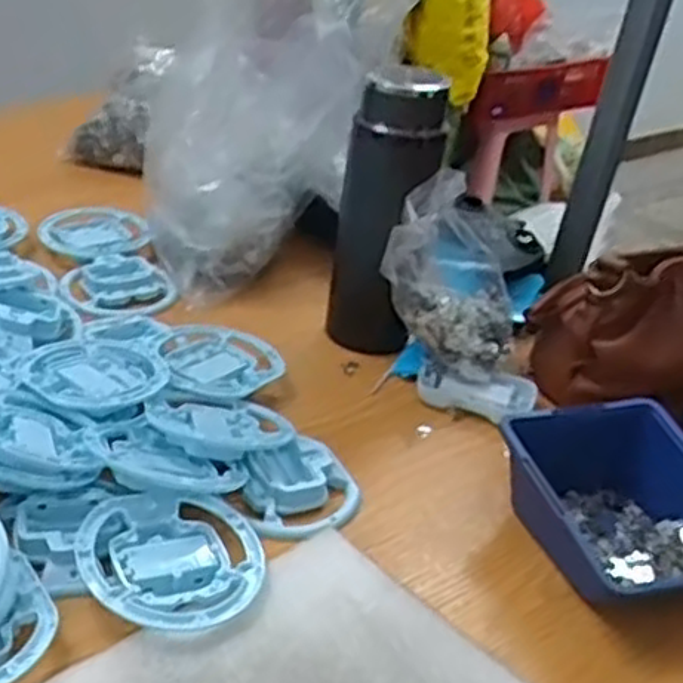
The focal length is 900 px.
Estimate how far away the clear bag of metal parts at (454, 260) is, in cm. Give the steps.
Endpoints: (443, 170), (469, 376)
True span ≈ 16.2 cm
Span in the image = sqrt((469 - 443)^2 + (376 - 170)^2) = 208 px
Distance from the camera = focal length * true span / span in the image = 900 * 16.2 / 208 = 70.1 cm
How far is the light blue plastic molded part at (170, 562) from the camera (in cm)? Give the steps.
Endpoints: (76, 562), (266, 562)
True span ≈ 10.9 cm
Span in the image = 266 - 76 = 190 px
Distance from the camera = focal length * true span / span in the image = 900 * 10.9 / 190 = 51.6 cm
